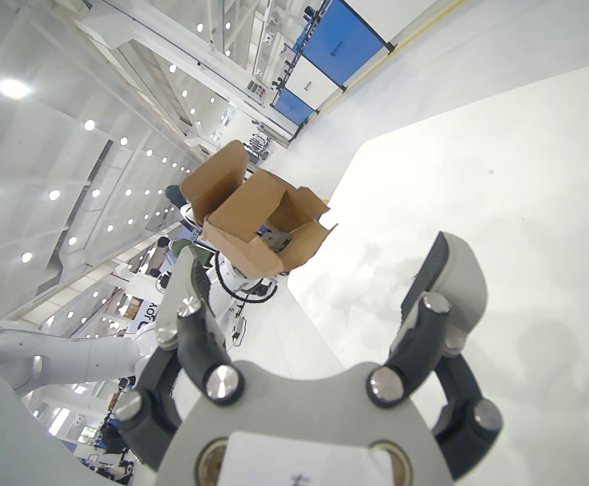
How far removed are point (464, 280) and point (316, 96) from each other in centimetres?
578.2

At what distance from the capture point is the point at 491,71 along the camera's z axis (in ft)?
4.211

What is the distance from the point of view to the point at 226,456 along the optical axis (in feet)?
0.154

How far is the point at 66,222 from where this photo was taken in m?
4.511

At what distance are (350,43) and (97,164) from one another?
5.552m

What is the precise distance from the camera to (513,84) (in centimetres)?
110.6

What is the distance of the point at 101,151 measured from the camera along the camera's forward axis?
4621mm

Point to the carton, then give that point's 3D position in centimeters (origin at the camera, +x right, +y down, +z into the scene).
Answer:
[251,215], at (-3.6, -2.5, 20.6)

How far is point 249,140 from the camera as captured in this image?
6220 mm

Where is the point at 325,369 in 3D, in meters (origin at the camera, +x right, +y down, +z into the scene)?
(0.202, 0.755, 1.344)

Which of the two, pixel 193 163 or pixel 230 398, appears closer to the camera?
pixel 230 398

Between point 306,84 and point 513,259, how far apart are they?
5.540m

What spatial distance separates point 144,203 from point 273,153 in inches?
161.12

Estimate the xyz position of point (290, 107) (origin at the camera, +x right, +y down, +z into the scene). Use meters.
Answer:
(-0.040, -3.339, 5.324)

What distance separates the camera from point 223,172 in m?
0.201

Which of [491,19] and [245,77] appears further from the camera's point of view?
[245,77]

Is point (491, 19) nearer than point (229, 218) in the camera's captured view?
No

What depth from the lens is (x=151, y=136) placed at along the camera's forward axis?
19.220ft
